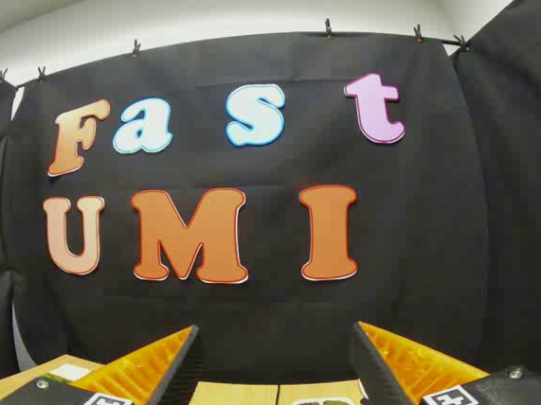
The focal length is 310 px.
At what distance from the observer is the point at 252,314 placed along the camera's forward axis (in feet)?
2.696

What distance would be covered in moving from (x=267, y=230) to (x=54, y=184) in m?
0.789

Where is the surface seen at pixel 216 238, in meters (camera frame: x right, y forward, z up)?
(-0.155, 0.854, -0.119)

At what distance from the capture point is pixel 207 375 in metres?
0.798

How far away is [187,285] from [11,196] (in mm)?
829

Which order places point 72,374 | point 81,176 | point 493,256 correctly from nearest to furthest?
point 72,374, point 493,256, point 81,176

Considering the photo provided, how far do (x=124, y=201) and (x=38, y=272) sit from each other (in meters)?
0.507

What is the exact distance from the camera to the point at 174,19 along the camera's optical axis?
1349mm

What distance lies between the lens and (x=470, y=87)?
89.4 centimetres

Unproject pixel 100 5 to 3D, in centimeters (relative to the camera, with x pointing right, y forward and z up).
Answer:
(-116.0, 137.2, 151.8)

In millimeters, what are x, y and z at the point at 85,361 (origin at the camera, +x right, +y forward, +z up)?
(-631, 749, -625)

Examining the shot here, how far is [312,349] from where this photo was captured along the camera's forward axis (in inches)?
31.42

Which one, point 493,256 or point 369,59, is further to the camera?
point 369,59

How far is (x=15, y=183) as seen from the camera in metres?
0.869

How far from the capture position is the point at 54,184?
88.5cm

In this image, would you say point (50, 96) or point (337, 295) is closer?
point (337, 295)

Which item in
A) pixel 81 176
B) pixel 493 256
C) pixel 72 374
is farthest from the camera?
pixel 81 176

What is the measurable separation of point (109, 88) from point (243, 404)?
4.089 ft

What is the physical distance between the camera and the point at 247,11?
1.370 m

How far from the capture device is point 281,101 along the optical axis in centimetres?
91.8

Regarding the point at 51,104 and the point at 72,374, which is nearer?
the point at 72,374

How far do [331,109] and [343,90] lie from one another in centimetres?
10.0

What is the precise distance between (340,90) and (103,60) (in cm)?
95.1
